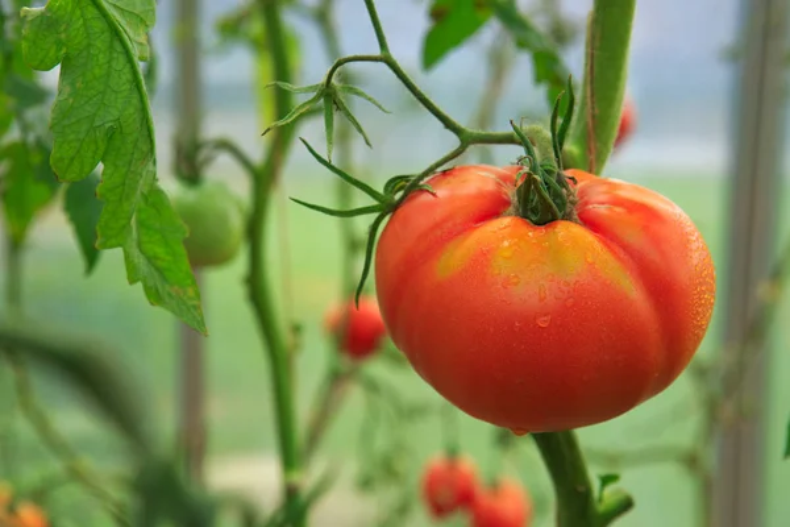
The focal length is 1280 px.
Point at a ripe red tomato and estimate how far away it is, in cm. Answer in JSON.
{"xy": [544, 298], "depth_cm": 37.5}
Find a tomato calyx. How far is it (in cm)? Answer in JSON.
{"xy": [545, 173], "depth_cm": 39.6}
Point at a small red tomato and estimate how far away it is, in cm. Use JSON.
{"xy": [357, 327], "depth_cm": 99.1}
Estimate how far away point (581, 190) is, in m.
0.408
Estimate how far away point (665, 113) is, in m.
1.423
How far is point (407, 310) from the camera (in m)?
0.396
